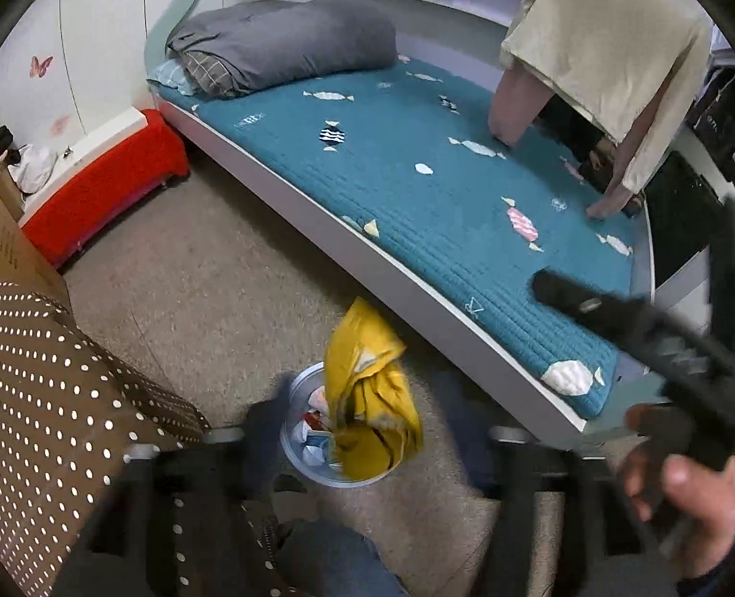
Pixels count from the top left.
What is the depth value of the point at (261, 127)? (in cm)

65.6 centimeters

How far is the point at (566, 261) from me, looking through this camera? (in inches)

21.4 inches

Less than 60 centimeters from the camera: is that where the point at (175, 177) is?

No

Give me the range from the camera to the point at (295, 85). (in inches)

32.7 inches

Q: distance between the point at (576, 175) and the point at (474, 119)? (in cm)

41.4 centimeters

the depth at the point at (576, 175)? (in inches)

31.0 inches

